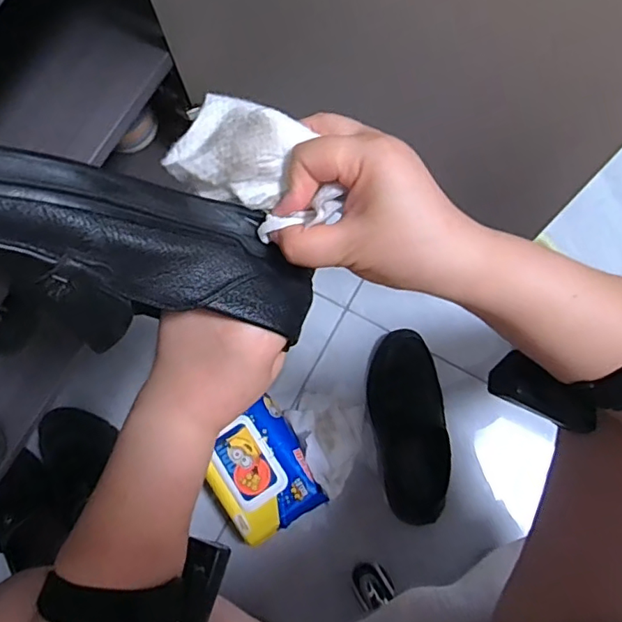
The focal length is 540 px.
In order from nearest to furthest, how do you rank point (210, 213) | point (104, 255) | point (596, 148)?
point (104, 255) → point (210, 213) → point (596, 148)

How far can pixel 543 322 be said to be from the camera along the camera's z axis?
0.909ft

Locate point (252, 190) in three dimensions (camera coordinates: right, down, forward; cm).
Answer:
(-3.3, -6.8, 30.4)

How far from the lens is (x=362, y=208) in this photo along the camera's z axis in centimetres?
27.8

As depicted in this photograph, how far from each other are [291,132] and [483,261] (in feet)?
0.410

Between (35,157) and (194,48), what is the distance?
0.361m

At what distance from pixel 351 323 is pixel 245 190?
524 millimetres

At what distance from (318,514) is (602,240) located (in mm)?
612

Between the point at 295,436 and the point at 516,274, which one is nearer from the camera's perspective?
the point at 516,274

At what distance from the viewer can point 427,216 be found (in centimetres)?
27.4

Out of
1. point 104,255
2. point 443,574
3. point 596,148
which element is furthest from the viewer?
point 443,574

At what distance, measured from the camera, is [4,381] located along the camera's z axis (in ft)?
2.152

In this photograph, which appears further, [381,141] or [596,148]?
[596,148]

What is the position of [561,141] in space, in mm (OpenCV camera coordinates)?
(218, -147, 469)

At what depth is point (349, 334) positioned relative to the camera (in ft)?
2.667

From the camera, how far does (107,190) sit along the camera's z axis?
0.266 m

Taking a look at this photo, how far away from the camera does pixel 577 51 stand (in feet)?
1.358

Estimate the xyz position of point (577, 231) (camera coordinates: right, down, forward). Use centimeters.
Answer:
(42.3, -12.7, 85.6)

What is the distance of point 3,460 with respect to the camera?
0.652 metres

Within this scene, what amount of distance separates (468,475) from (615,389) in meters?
0.517

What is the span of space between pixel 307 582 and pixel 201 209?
2.007ft

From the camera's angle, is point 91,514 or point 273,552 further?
point 273,552

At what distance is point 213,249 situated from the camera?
0.972ft
